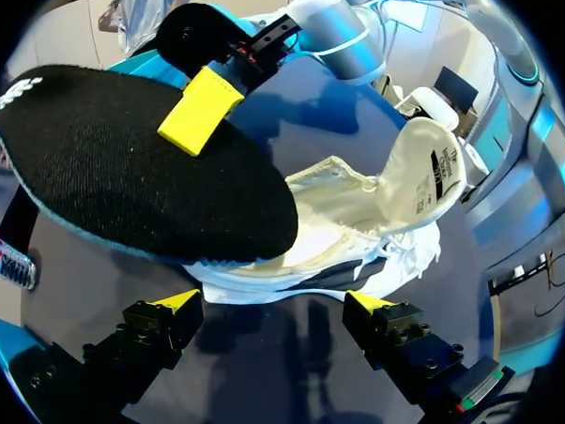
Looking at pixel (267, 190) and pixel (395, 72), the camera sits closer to pixel (267, 190).
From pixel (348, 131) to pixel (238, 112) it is 22.5cm.
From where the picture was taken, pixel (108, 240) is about 3.4cm away.
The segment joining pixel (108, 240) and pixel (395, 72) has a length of 255.4cm.
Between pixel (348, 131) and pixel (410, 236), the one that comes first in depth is pixel (410, 236).
